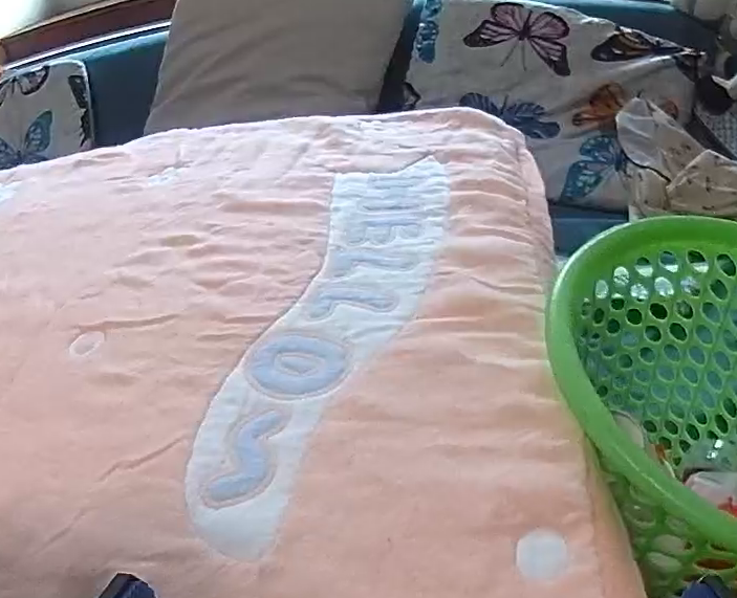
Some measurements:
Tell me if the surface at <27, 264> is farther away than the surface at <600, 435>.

Yes.

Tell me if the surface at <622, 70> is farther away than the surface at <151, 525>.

Yes.

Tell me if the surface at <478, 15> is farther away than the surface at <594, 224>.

Yes.

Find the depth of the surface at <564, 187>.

1133 mm from the camera.

